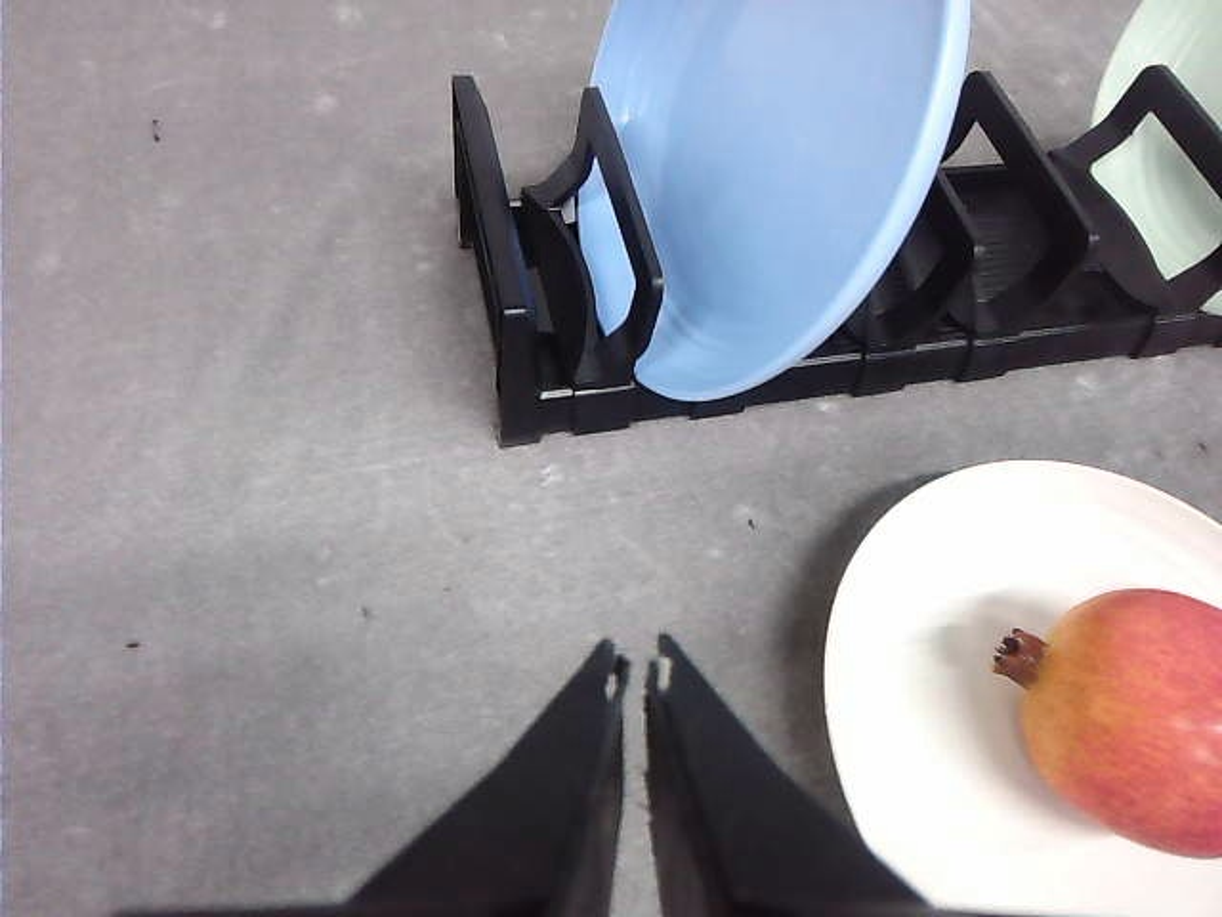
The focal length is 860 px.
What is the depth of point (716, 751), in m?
0.09
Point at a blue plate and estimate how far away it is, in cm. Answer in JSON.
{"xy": [783, 125], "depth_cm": 30.4}
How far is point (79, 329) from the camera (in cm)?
34.6
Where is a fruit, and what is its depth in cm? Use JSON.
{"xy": [1121, 702], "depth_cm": 24.8}
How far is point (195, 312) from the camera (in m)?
0.36
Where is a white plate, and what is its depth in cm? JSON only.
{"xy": [995, 549], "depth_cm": 34.0}
